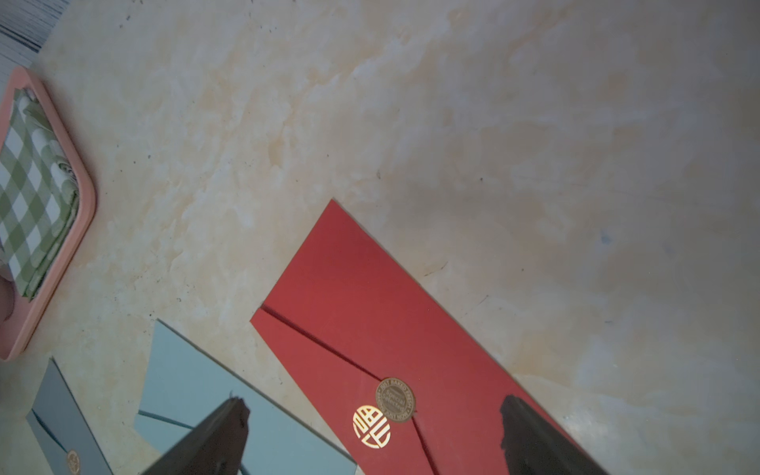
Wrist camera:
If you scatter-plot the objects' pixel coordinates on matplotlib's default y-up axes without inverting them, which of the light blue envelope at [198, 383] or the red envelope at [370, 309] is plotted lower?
the red envelope
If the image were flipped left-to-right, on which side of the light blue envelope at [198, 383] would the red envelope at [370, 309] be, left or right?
left
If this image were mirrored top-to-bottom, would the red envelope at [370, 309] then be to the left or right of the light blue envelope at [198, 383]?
right
